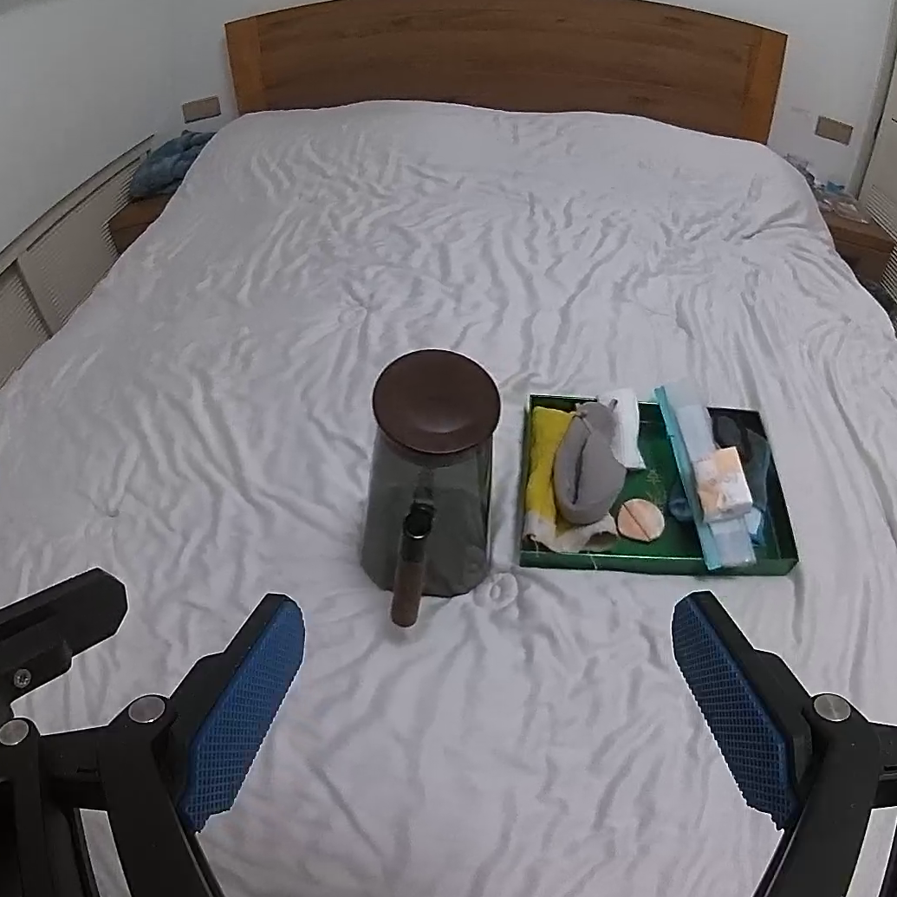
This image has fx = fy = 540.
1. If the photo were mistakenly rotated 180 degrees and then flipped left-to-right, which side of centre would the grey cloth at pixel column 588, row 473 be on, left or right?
right
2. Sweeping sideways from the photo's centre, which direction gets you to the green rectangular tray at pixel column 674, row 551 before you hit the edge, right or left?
right
